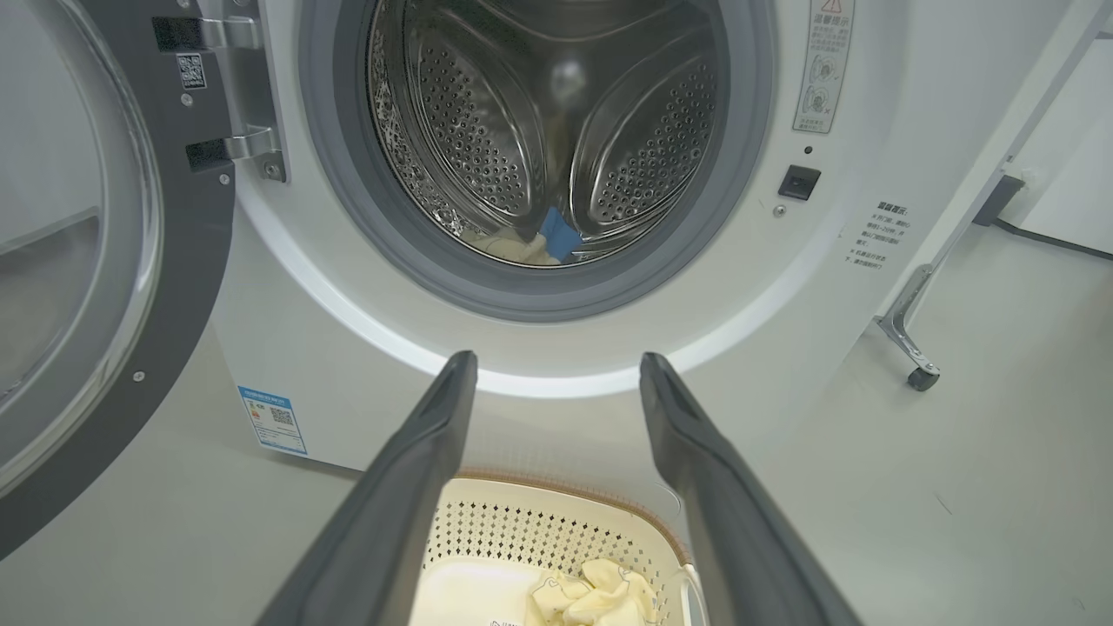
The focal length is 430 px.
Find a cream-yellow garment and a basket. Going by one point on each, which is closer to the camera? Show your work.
Cream-yellow garment: pixel (612, 601), depth ≈ 40.1 cm
Basket: pixel (516, 529), depth ≈ 45.1 cm
Compare the depths: 40.1 < 45.1
Closer to the camera: cream-yellow garment
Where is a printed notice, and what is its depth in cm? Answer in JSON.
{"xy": [887, 229], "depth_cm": 28.8}
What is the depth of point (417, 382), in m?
0.412
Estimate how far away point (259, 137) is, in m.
0.307
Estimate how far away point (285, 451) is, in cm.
51.6
